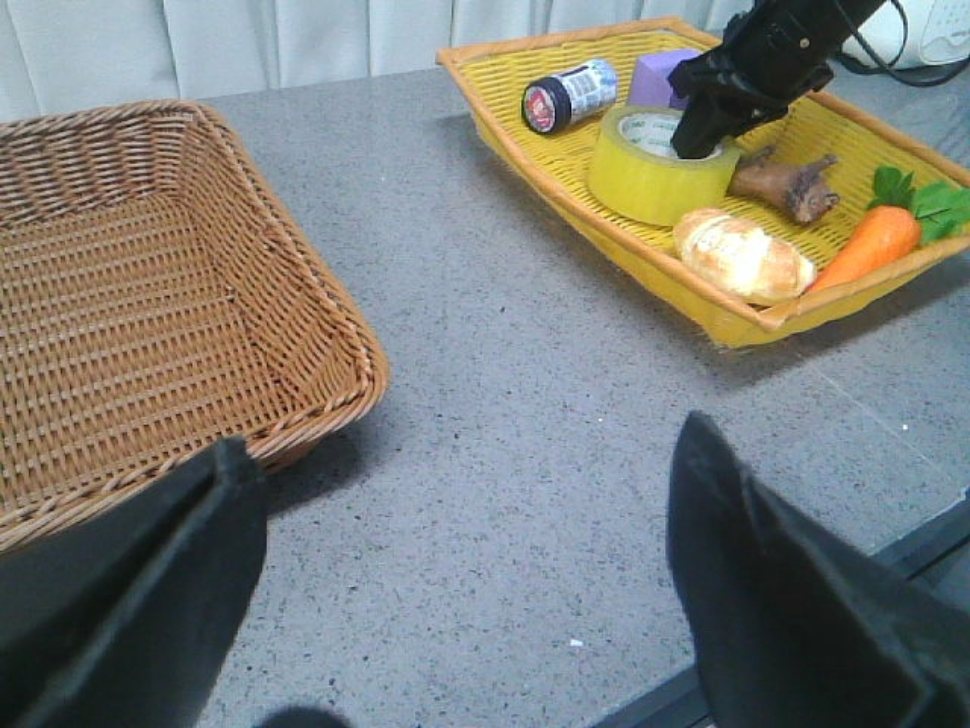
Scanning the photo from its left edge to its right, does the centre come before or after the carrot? before
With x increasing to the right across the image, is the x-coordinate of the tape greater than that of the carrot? no
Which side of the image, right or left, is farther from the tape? left
